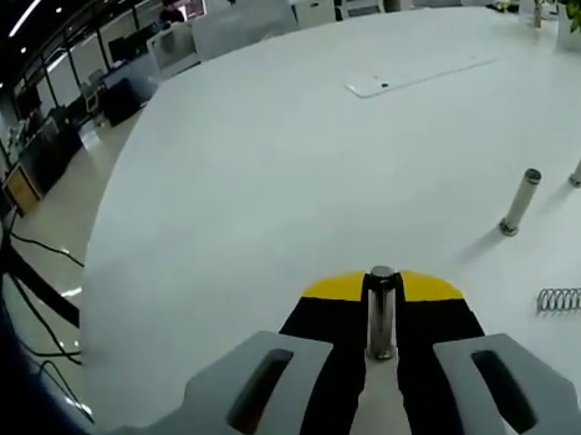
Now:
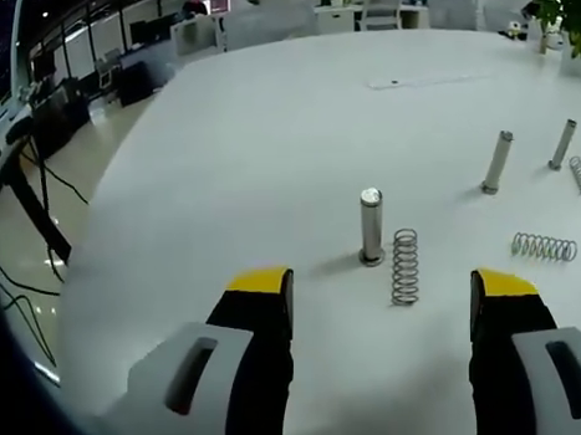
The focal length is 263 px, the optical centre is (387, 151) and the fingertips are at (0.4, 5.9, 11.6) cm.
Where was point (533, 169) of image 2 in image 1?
[553, 191]
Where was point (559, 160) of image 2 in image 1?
out of view
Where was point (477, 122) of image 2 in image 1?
[479, 125]
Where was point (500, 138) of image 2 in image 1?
[525, 179]
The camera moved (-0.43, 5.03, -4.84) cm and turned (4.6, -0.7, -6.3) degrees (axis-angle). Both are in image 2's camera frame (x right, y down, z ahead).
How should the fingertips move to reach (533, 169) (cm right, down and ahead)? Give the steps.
In image 1: (553, 191)
Lens distortion: too large to triangulate
Estimated depth ≈ 25.0 cm
Right of the camera ≈ 15.5 cm
Down from the camera ≈ 1.9 cm
From the fingertips = (right, down, depth) - fingertips = (15.5, 1.9, 25.0) - (0.4, 5.9, 11.6) = (15.1, -4.0, 13.4) cm
Would closing now pinch that exact spot? no
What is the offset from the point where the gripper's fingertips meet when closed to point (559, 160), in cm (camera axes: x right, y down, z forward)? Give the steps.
In image 1: out of view, so can't triangulate
Estimated depth ≈ 24.5 cm
Right of the camera ≈ 18.9 cm
Down from the camera ≈ 1.0 cm
From the fingertips = (right, down, depth) - fingertips = (18.9, 1.0, 24.5) - (0.4, 5.9, 11.6) = (18.5, -4.9, 12.9) cm
Would closing now pinch that exact spot? no
